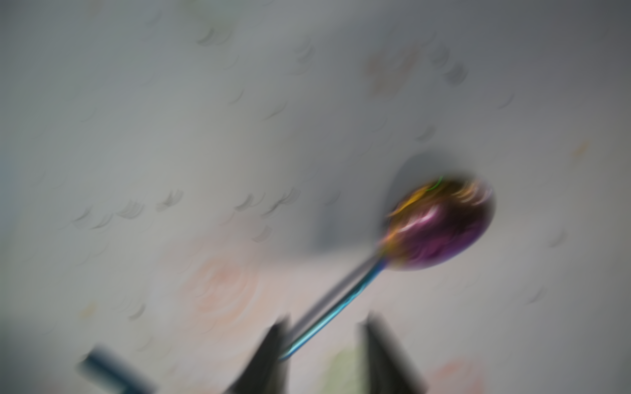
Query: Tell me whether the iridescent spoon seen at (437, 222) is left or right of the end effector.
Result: right
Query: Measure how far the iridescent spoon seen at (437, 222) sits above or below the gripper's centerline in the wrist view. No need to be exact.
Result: 1 inch up
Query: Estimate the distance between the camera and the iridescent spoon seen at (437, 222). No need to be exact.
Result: 4 inches
